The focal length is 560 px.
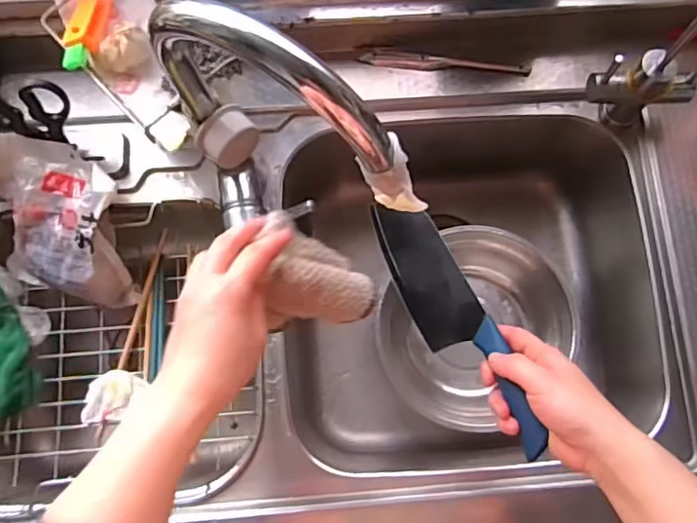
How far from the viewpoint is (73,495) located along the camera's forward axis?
0.36 metres

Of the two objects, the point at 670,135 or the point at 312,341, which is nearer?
the point at 670,135

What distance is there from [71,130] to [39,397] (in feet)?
0.98

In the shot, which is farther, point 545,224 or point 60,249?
point 545,224

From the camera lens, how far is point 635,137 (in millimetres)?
636

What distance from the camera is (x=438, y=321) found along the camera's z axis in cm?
51.7

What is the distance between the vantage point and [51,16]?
0.55 m

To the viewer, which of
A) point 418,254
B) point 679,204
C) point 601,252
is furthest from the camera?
point 601,252

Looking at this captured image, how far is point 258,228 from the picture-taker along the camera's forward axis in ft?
1.50

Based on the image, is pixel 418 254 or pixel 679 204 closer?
pixel 418 254

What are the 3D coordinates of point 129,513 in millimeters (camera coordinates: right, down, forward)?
(-130, 151, 346)

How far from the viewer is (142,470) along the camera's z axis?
1.165 ft

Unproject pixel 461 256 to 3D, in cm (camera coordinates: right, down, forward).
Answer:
(16.1, -0.7, 78.6)

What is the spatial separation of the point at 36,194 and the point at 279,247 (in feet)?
1.06

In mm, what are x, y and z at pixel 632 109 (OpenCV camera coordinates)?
(325, -174, 624)

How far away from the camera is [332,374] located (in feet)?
2.50

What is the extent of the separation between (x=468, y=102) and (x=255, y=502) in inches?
19.59

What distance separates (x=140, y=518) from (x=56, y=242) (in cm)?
36.6

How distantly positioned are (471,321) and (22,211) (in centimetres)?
46.9

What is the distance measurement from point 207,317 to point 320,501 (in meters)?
0.28

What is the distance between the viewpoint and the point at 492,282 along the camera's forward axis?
2.548 ft

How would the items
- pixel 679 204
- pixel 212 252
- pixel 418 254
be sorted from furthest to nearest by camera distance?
pixel 679 204 > pixel 418 254 > pixel 212 252

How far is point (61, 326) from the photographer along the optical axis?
0.67m
